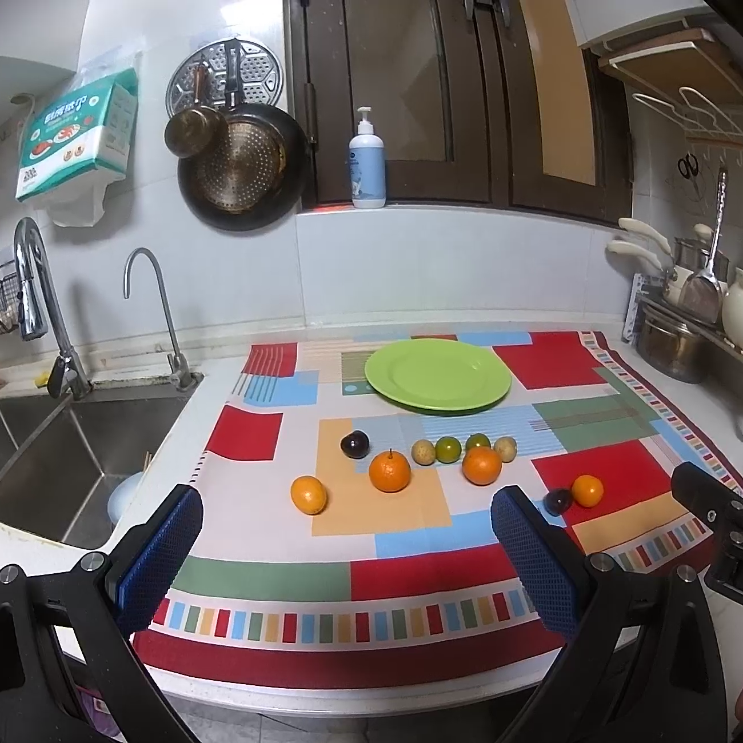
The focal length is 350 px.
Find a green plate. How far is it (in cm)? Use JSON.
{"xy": [419, 372], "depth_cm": 53.1}
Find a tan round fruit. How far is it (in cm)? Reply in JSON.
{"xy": [422, 452], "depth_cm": 35.5}
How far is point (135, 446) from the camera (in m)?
0.608
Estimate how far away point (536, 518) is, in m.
0.083
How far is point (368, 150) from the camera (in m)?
0.479
